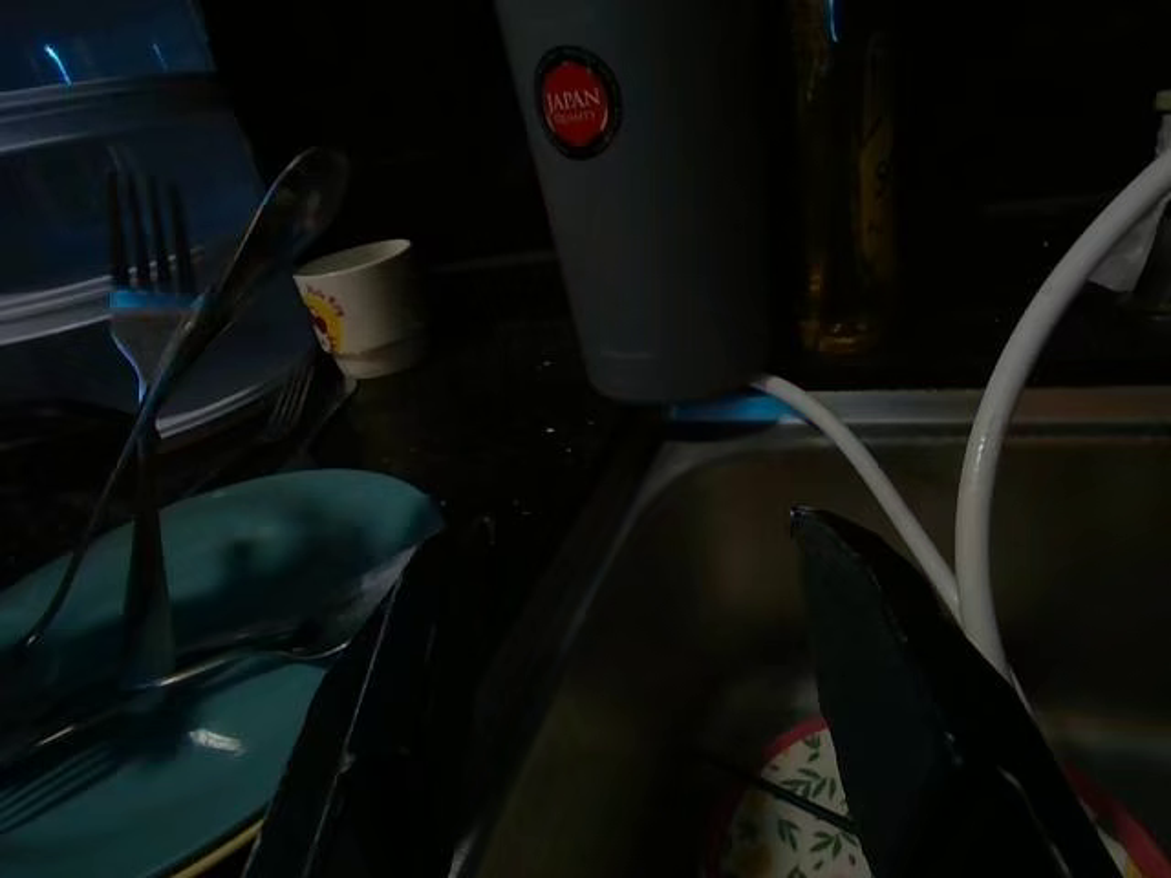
the cup at (359,291) width estimate: 7.5 centimeters.
the cup at (359,291) or the plate at (136,803) in front: The plate.
